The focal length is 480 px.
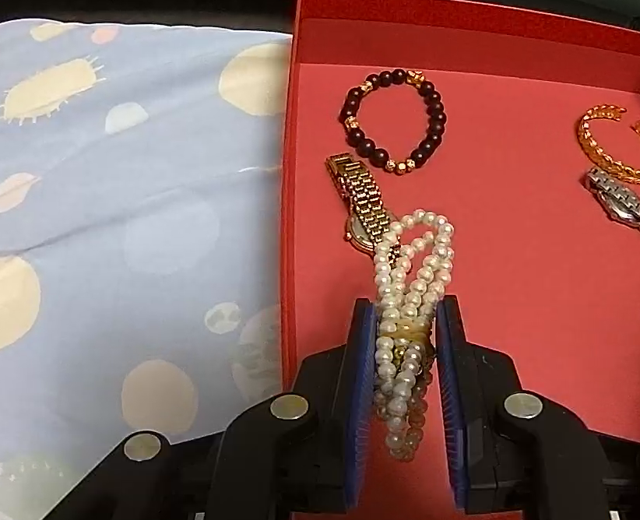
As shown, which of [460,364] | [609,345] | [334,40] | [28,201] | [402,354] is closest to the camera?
[460,364]

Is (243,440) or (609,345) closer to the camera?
(243,440)

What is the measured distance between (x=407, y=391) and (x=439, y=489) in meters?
0.063

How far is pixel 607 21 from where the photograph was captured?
680mm

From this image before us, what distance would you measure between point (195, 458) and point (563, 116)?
0.258 meters

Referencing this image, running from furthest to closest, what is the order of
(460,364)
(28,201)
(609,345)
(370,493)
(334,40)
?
(334,40)
(28,201)
(609,345)
(370,493)
(460,364)

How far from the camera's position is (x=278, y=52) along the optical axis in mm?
253

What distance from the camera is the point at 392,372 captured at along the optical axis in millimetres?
111

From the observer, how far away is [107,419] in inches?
6.13

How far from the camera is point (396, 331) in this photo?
11.7cm

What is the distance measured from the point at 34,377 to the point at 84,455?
36mm

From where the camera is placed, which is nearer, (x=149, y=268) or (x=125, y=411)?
(x=125, y=411)

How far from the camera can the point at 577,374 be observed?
0.550ft

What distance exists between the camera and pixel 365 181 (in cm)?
19.7

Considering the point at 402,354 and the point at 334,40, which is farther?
the point at 334,40

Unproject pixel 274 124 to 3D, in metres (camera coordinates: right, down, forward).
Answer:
(-0.023, -0.065, 0.228)

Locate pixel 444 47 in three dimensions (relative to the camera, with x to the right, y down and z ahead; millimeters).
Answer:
(67, -116, 241)

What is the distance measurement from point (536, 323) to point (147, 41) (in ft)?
0.859

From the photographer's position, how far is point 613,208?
0.671ft

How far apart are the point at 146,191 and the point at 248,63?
0.317 feet

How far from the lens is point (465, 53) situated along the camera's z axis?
24.3cm

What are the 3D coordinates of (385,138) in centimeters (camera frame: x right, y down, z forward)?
(3.1, -5.8, 22.5)

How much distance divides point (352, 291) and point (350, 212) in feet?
0.111
